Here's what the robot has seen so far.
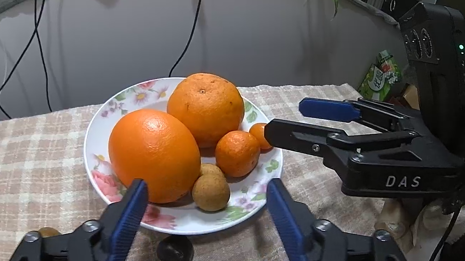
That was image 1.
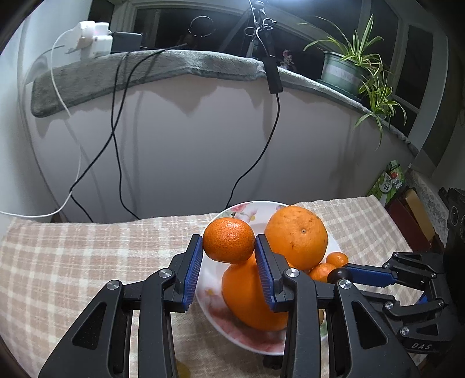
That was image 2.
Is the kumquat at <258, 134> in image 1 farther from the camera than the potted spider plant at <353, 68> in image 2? No.
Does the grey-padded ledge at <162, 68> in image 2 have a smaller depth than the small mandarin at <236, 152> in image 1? No.
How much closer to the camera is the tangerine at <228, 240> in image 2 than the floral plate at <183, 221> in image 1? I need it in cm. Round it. 3 cm.
